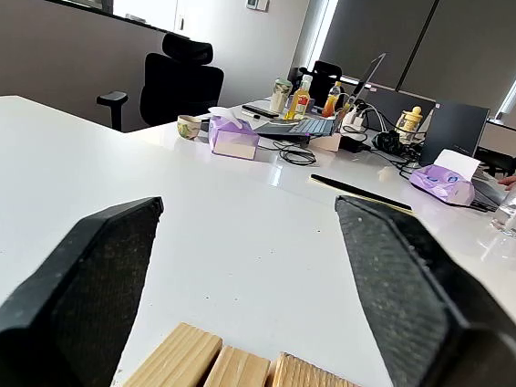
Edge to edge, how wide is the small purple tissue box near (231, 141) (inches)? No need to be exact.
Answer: 3 inches
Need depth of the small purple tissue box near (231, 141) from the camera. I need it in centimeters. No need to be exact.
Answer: 59 centimeters
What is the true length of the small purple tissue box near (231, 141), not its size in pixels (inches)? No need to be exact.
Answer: 4 inches
